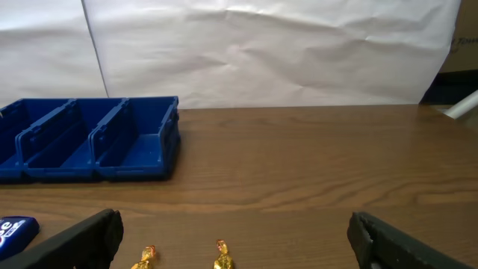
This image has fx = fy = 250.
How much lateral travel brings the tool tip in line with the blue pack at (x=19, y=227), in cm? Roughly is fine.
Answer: left 25
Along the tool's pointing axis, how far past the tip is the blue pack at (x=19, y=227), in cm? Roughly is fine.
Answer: 11
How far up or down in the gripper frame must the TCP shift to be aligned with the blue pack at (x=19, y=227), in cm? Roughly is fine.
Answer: down 15
